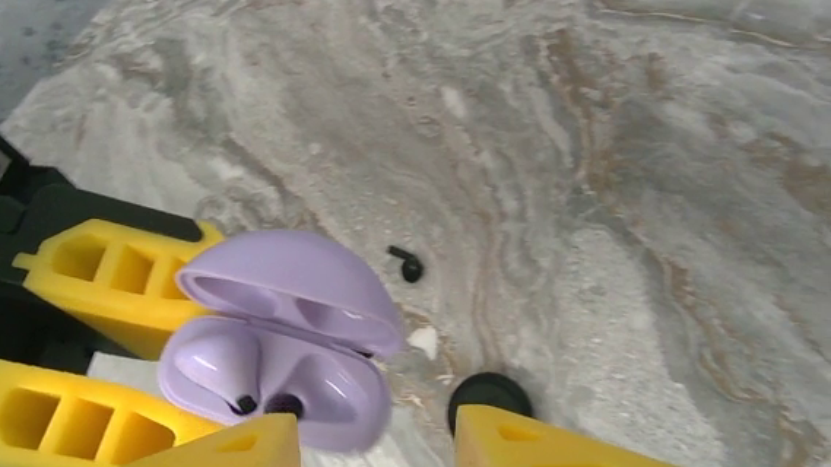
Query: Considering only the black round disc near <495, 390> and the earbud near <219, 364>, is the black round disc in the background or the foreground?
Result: the background
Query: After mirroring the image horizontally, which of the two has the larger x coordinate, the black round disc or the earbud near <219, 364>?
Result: the earbud
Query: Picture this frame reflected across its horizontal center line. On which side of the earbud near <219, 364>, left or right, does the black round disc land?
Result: right
